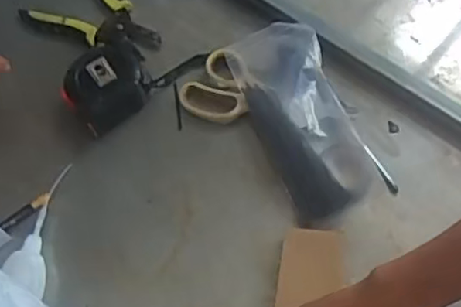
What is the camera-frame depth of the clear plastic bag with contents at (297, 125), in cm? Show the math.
Edge pixels: (261, 29), (342, 214)
True span parallel to the image plane: about 20.9 cm
Span in pixels = sqrt((342 - 261)^2 + (214 - 29)^2) = 202 px
Focal length: about 590 px
Distance from the camera = focal length * true span / span in pixels = 590 * 20.9 / 202 = 61.0 cm
